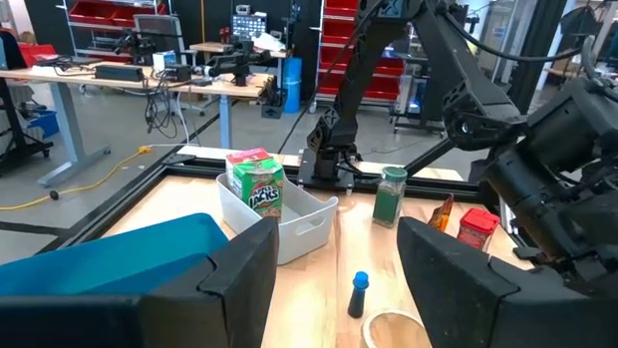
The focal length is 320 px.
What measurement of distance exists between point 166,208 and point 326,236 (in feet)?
1.024

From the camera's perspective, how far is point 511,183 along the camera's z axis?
32.9 cm

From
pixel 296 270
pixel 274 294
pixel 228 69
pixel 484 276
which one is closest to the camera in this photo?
pixel 484 276

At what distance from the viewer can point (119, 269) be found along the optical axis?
44.3 cm

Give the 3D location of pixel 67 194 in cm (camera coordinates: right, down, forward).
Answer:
(-166.5, 14.5, 220.9)

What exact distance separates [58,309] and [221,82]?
7.219 feet

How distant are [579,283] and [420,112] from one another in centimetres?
401.7

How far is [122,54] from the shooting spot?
2.535 metres

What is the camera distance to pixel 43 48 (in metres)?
2.186

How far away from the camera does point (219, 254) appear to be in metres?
0.077

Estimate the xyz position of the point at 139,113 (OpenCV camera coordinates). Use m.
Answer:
(-2.078, -0.742, 3.944)

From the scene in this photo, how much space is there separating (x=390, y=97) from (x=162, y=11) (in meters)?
3.130

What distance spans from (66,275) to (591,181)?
23.21 inches

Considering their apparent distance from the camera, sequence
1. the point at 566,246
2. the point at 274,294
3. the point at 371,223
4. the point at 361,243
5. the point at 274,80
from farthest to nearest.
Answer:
the point at 274,80
the point at 371,223
the point at 361,243
the point at 274,294
the point at 566,246

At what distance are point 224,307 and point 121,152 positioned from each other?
333.2 centimetres

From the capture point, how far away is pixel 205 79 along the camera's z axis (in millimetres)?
2087

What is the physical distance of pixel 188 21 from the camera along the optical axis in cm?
411.6

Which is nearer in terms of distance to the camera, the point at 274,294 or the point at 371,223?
the point at 274,294

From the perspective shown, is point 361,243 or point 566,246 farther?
point 361,243

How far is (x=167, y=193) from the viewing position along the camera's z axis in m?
0.663

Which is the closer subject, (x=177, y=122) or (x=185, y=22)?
(x=177, y=122)

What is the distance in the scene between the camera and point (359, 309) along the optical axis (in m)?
0.411

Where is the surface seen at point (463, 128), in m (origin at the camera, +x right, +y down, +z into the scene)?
(0.176, -0.052, 0.366)
